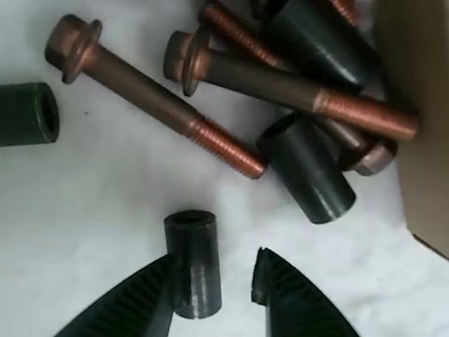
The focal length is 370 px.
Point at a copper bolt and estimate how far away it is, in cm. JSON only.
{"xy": [153, 103], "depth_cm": 12.2}
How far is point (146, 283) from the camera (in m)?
0.113
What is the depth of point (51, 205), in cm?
13.8
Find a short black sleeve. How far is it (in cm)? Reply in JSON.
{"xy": [192, 259], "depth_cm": 13.6}
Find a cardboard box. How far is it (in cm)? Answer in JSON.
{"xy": [436, 125], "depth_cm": 11.7}
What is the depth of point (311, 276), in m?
0.156
